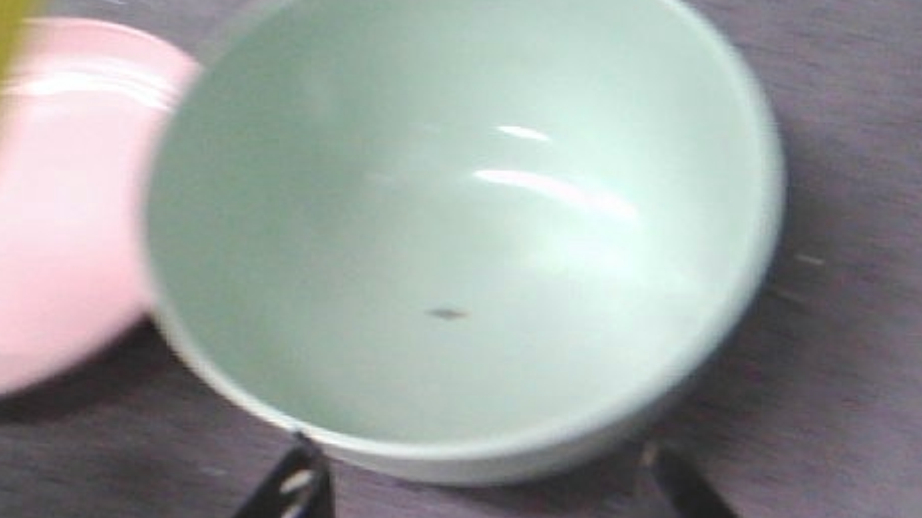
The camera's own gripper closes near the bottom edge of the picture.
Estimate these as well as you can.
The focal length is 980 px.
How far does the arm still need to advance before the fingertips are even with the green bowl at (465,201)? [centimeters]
28 centimeters.
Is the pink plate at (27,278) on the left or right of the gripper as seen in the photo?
Left.
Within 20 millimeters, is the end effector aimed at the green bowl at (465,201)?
No.
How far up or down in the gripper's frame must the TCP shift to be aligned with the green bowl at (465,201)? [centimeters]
5 centimeters down.
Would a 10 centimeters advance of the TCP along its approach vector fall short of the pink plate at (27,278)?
Yes.
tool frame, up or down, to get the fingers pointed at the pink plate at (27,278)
Down.
